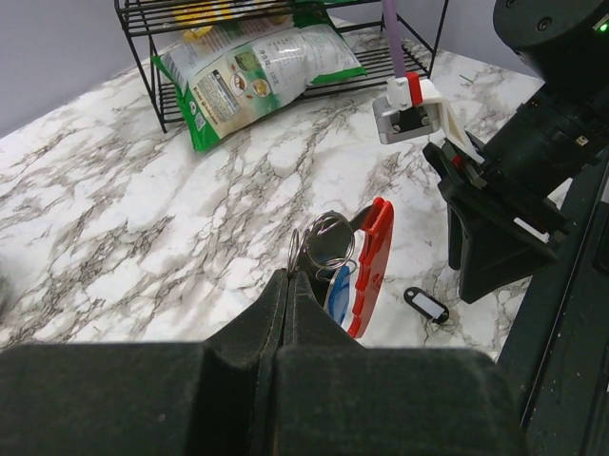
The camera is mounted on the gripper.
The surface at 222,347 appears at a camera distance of 7.5 cm.
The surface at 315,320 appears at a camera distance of 9.3 cm.
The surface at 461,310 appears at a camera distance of 37.1 cm.
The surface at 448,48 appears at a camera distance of 71.7 cm.
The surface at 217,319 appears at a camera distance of 37.0 cm.
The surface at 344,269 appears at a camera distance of 16.9 cm.
